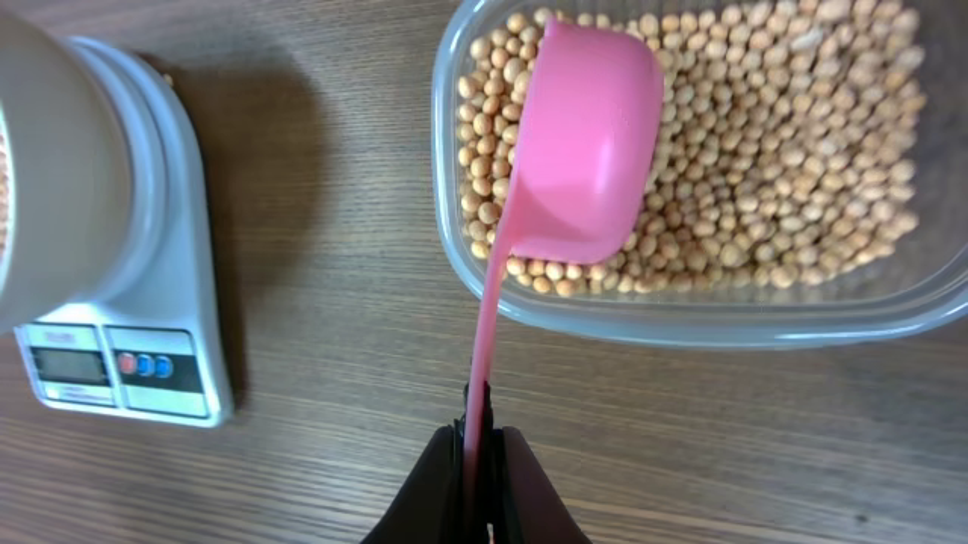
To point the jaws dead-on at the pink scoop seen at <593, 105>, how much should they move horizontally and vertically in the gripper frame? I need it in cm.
Right 2.9 centimetres, up 5.8 centimetres.
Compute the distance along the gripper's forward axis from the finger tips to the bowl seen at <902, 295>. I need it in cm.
Around 4.6 centimetres.
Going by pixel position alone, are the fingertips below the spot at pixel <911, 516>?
No.
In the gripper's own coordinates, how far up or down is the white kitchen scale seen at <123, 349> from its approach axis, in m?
Down 0.090 metres.
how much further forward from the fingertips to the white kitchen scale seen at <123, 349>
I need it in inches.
Around 6.6 inches.
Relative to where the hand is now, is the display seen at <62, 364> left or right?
Left.
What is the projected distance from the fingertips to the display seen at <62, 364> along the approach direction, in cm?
Around 18.0 centimetres.
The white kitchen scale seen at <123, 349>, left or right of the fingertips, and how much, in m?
Left 0.211 metres.
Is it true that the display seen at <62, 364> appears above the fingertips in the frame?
Yes.
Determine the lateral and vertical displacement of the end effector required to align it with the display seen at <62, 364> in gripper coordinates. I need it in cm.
Left 26.4 centimetres, down 11.0 centimetres.
